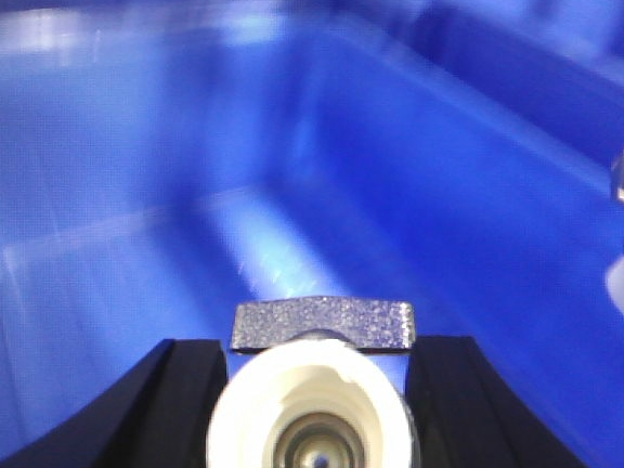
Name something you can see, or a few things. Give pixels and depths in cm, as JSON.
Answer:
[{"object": "blue box", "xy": [135, 200], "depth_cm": 43.4}]

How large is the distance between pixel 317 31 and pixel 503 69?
0.159m

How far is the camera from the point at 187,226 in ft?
1.499

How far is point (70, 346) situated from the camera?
1.211 feet

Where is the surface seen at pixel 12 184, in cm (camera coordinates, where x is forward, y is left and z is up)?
(36.9, 20.6, 3.4)

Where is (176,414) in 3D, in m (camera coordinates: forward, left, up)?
(0.085, 0.021, -0.028)

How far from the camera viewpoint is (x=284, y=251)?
0.455 m

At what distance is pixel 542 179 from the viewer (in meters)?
0.321

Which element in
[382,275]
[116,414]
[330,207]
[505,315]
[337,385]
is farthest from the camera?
[330,207]

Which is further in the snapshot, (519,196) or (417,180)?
(417,180)

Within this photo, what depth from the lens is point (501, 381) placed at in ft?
0.299

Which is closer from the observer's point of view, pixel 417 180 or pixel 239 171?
pixel 417 180

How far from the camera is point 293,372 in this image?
98 mm

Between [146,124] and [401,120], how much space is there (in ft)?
0.628

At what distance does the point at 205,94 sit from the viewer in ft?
1.354

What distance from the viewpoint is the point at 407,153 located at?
407 mm

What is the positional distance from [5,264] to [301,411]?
372 mm

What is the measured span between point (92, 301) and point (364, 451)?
0.352 m
